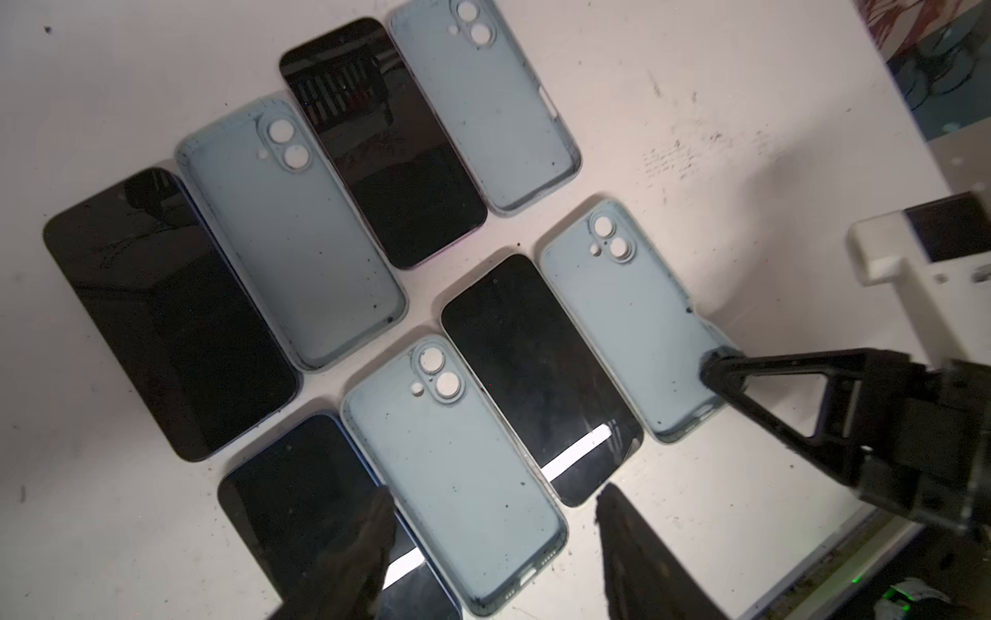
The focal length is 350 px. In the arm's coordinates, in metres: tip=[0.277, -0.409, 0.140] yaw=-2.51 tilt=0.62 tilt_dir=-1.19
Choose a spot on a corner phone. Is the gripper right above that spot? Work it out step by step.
Corner phone: pixel (300, 499)
Going straight down, the gripper lands at: (454, 417)
Gap right in the image ~ -0.086 m
Gap up in the image ~ -0.038 m
Image right, in the arm's axes = (cos(yaw), sin(yaw)) = (cos(-2.51), sin(-2.51)) = (-0.807, -0.590)
Image up, in the arm's axes = (-sin(yaw), cos(yaw)) = (0.590, -0.807)
Move = gap right * image right + gap up * image up = -0.086 * (-0.807, -0.590) + (-0.038) * (0.590, -0.807) = (0.047, 0.081) m
New position = tip + move = (0.277, -0.409) + (0.047, 0.081) = (0.324, -0.328) m
Distance to move = sqrt(0.047**2 + 0.081**2) = 0.094 m
Lined up (within 0.02 m)? 0.094 >= 0.02, so no
